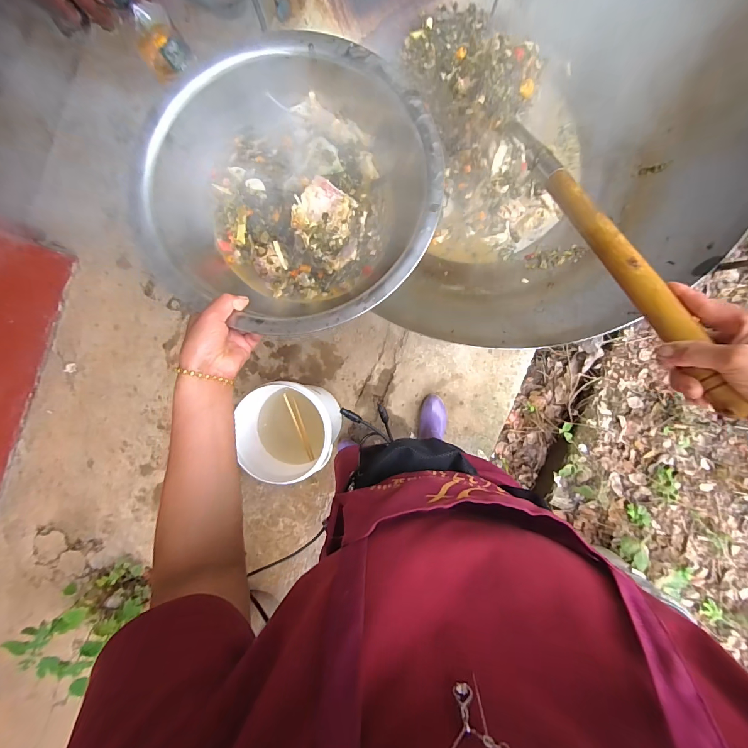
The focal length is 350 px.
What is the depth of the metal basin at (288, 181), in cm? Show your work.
Opposite edges: (133, 185), (444, 185)
Physical size ≈ 37.2 cm
Size in the image = 444 - 133 = 311 px
Distance = focal length * physical size / size in the image = 350 * 37.2 / 311 = 41.9 cm
